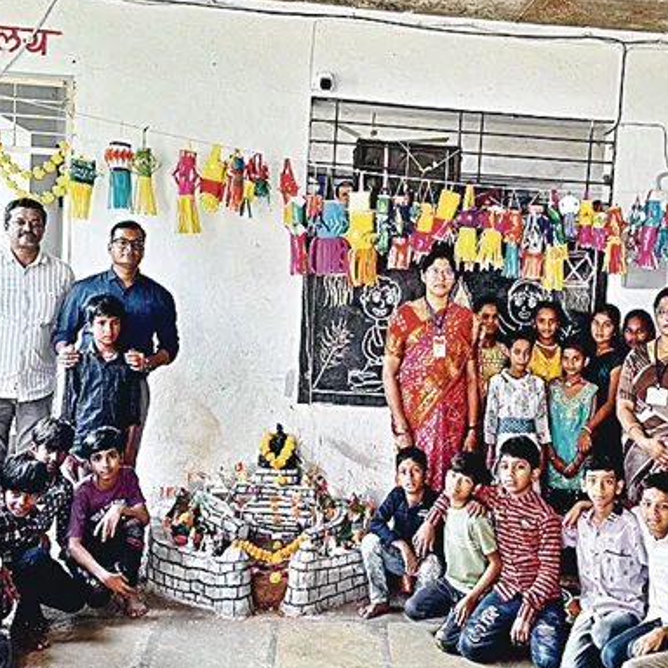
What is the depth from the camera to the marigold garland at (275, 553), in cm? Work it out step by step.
Edge pixels: (231, 545), (309, 539)
Actual span parallel to the image plane ≈ 33.9 cm
Apparent span = √((309 − 231)² + (545 − 539)²) = 78 px
Focal length ≈ 940 px
Distance = focal length × actual span / apparent span = 940 × 33.9 / 78 = 408.5 cm
